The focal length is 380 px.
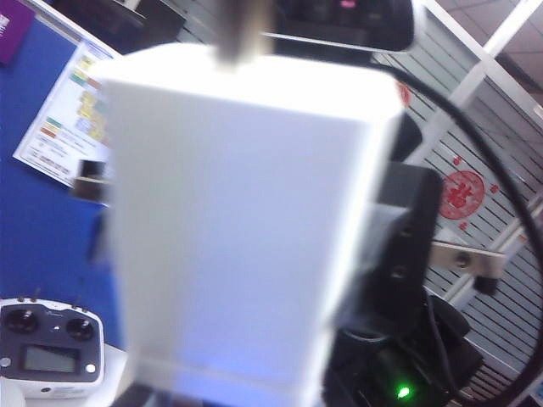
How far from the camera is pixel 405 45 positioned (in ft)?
0.472

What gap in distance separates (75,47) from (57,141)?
11.4 centimetres

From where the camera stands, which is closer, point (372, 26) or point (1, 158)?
point (372, 26)

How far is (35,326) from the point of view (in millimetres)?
530

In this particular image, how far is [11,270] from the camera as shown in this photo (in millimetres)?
516

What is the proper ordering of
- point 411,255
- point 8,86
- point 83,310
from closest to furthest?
point 411,255 → point 8,86 → point 83,310

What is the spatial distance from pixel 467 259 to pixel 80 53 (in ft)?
1.544

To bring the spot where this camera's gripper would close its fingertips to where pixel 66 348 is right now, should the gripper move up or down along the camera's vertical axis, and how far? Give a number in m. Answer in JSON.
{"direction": "down", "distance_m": 0.166}

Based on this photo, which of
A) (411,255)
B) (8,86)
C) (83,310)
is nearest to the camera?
(411,255)

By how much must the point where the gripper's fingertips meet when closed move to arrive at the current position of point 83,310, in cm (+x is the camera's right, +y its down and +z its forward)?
(-27.9, 11.9, 47.7)

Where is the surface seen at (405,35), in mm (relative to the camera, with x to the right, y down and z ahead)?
(46, -62, 141)

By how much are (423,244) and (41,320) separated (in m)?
0.571

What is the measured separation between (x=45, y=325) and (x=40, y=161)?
0.231 meters

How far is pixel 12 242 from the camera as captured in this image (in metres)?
0.504

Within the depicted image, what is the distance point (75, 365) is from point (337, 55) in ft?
1.857

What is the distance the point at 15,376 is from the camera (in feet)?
1.555

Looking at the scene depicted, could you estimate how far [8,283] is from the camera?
520mm

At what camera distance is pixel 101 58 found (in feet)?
1.505

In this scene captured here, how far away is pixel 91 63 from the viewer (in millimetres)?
457

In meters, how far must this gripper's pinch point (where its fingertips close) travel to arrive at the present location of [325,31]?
0.117

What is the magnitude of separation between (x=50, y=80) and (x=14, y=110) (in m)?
0.054

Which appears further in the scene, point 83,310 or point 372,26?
point 83,310

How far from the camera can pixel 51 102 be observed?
18.07 inches

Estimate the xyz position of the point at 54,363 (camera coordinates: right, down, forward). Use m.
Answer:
(-0.302, 0.214, 0.520)

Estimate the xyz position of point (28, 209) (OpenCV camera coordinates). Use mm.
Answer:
(-321, 7, 497)

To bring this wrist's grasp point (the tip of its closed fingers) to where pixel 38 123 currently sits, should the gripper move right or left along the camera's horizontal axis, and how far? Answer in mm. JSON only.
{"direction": "left", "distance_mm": 278}

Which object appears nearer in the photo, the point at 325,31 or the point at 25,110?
the point at 325,31
